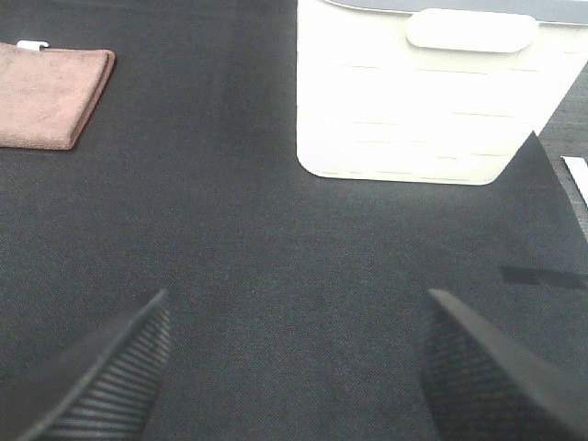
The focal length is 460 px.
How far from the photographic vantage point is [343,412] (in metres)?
0.343

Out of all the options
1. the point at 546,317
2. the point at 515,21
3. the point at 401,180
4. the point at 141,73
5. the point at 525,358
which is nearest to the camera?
the point at 525,358

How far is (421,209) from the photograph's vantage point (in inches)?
18.59

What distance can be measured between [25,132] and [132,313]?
45.5cm

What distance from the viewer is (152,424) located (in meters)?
0.326

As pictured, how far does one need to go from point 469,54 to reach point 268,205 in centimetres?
22.2

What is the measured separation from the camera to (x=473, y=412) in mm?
92

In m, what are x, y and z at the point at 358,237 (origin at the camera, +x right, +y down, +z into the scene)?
(0.062, 0.032, 0.444)

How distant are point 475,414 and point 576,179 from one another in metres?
1.360

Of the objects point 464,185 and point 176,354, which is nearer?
point 176,354

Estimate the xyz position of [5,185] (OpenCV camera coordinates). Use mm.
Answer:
(-276, -19, 444)

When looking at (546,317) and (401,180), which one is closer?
(546,317)

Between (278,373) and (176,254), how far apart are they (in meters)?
0.139

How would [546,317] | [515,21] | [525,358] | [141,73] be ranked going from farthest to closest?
[141,73] > [546,317] > [515,21] > [525,358]

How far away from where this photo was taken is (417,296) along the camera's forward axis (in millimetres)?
410

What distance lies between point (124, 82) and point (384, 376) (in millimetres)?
436

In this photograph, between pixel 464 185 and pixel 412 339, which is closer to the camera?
pixel 412 339

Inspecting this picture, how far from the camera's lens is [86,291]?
38.4cm

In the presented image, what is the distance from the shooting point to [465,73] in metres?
0.373

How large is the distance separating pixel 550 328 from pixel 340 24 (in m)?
0.311

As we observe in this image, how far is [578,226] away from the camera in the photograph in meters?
0.477

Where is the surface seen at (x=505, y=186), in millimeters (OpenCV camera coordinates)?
(230, -20, 503)

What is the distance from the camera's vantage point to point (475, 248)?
44.8cm
